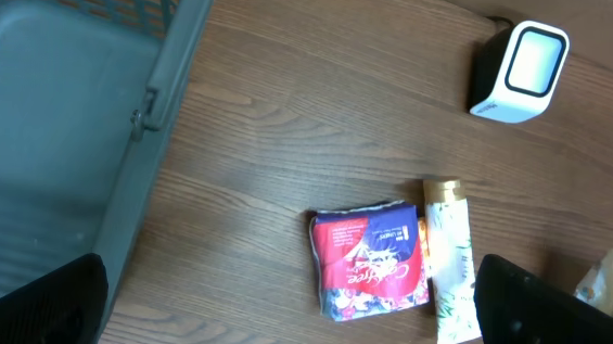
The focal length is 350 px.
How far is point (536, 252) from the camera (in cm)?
52.2
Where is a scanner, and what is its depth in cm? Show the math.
Location: (521, 71)
Edges: (499, 120), (532, 20)
Size in pixels = sqrt((532 - 499)^2 + (120 - 20)^2) = 105 px
True size: about 14.0 cm
Distance from the camera = focal length * true size / size in pixels = 350 * 14.0 / 105 = 46.7 cm
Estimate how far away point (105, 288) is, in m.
0.092
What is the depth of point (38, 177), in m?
0.412
